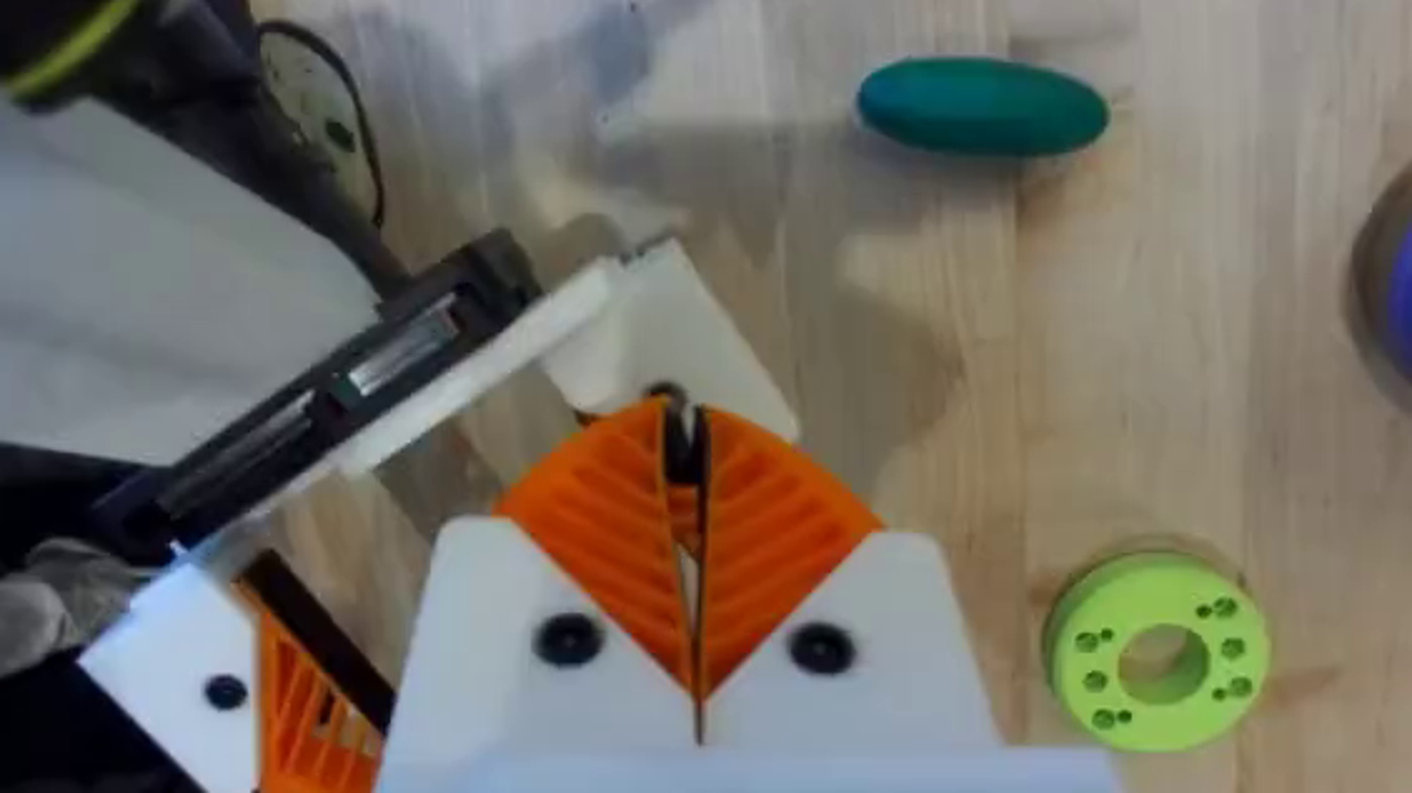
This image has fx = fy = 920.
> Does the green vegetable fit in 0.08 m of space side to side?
yes
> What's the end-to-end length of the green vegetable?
Around 0.092 m, longest side.
